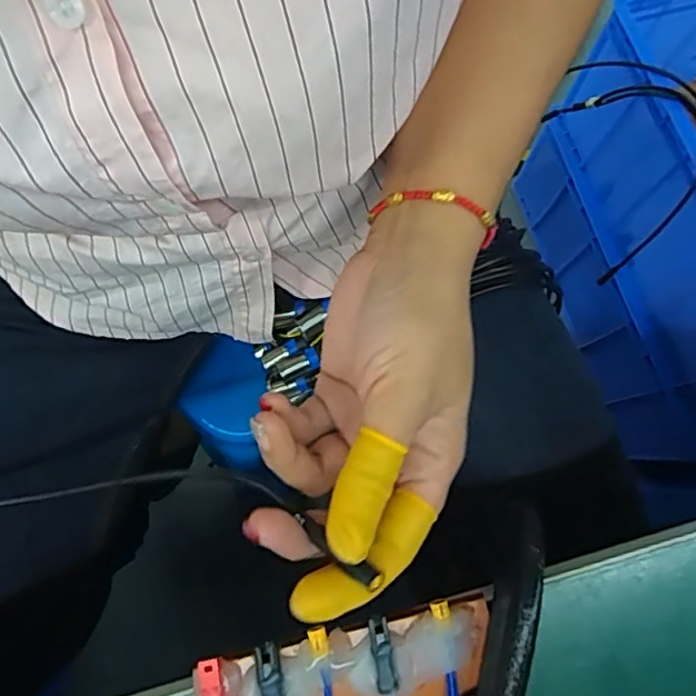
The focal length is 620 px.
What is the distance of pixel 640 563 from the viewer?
0.909 feet

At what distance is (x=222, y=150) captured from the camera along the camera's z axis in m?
0.214

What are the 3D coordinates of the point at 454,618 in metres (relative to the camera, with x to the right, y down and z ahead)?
(0.041, 0.104, 0.255)

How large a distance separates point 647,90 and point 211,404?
0.560 metres

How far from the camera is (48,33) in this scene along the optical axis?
0.582ft

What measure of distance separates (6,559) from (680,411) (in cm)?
73.8

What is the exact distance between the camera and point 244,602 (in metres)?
0.927

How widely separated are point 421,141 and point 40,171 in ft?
0.546

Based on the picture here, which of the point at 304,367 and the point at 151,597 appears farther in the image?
the point at 151,597

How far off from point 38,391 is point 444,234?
32.8 centimetres

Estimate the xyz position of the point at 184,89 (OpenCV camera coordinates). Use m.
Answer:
(-0.053, -0.084, 0.192)

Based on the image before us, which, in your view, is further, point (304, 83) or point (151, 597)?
point (151, 597)

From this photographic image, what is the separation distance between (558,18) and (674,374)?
610mm

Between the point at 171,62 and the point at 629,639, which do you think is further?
the point at 629,639

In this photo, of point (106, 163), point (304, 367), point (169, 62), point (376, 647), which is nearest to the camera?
point (169, 62)

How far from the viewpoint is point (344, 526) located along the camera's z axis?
23.8cm

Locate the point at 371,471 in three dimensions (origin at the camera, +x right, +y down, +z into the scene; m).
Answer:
(0.009, 0.046, 0.243)

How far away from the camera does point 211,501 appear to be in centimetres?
98.1

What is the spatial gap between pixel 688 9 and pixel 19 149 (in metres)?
0.773

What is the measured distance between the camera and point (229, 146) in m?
0.212

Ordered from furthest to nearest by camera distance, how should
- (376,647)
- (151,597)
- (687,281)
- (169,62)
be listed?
1. (151,597)
2. (687,281)
3. (376,647)
4. (169,62)

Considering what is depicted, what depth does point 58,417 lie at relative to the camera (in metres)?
0.443

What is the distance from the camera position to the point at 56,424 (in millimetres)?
442
